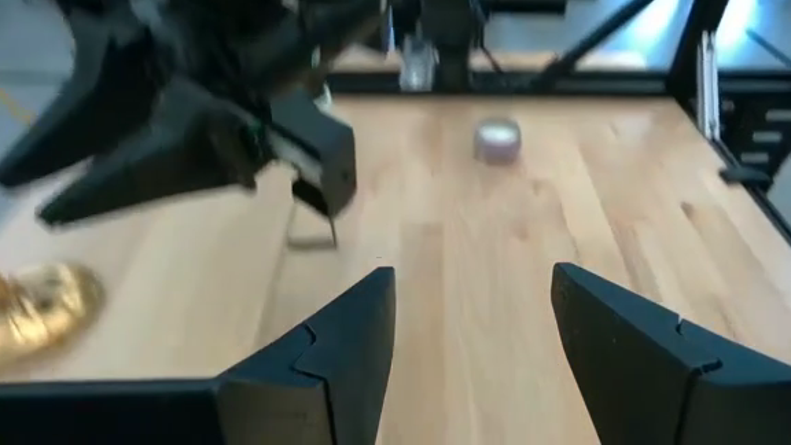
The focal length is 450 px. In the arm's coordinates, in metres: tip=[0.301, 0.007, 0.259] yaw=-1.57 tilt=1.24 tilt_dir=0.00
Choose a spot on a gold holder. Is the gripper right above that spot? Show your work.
Gold holder: at (43, 301)
Going straight down, the gripper lands: below the image
Error right in the image ~ -0.218 m
Error up in the image ~ 0.076 m
Image right, in the arm's axes = (cos(yaw), sin(yaw)) = (cos(-1.57), sin(-1.57)) = (0.001, -1.000)
Image up, in the arm's axes = (-sin(yaw), cos(yaw)) = (1.000, 0.001)
Move = error right * image right + error up * image up = -0.218 * (0.001, -1.000) + 0.076 * (1.000, 0.001) = (0.076, 0.218) m
Goal = tip + move = (0.301, 0.007) + (0.076, 0.218) = (0.377, 0.225) m
Distance to move = sqrt(0.076**2 + 0.218**2) = 0.231 m
Lined up (within 0.02 m)? 0.231 >= 0.02, so no
